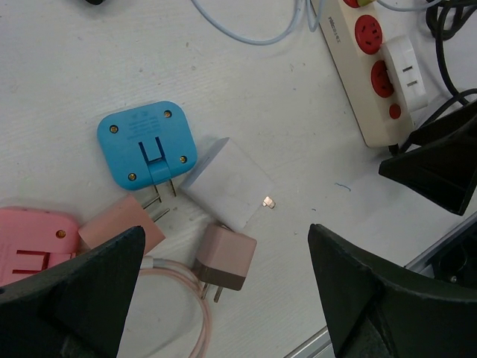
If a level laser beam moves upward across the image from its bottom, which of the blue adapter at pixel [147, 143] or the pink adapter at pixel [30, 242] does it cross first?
the pink adapter
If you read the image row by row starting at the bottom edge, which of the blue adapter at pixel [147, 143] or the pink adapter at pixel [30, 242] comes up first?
the pink adapter
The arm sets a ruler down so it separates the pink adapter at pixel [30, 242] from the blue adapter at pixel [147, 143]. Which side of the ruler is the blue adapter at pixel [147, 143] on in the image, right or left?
right
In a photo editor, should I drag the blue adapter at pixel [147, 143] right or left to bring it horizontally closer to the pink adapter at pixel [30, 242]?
left
